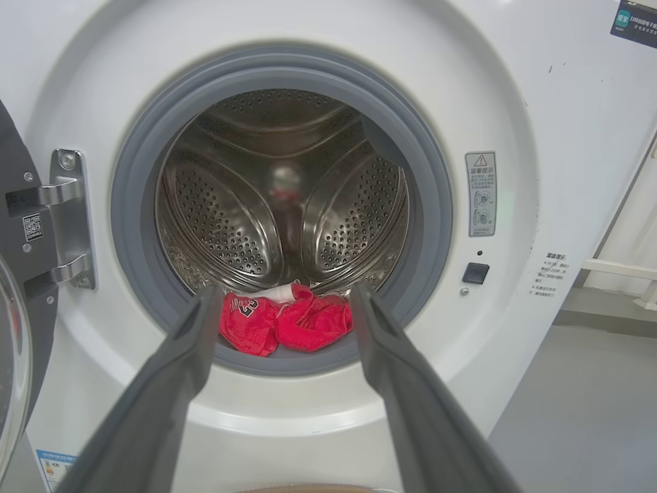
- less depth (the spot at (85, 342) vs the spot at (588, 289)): the spot at (85, 342)
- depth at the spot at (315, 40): 0.28 m
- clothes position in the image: (285, 322)
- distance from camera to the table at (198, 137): not in the image
